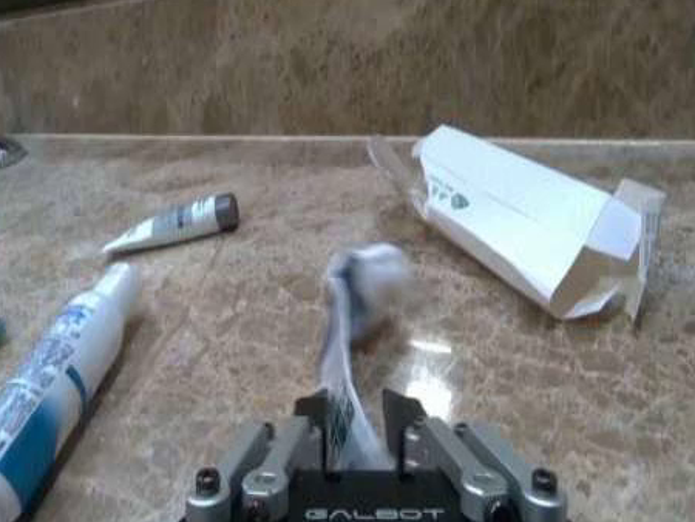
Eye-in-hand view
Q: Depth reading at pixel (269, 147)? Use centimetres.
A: roughly 51.9 centimetres
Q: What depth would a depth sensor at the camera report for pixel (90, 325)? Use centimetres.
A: roughly 29.0 centimetres
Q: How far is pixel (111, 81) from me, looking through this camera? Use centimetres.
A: roughly 60.4 centimetres
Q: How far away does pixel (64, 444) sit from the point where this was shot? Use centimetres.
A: roughly 27.6 centimetres
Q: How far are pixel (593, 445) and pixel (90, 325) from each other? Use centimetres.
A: roughly 26.9 centimetres
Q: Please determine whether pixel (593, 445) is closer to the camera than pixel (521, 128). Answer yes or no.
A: yes
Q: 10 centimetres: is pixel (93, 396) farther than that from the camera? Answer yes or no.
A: yes
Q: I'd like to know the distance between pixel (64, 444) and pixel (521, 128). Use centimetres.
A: roughly 37.2 centimetres
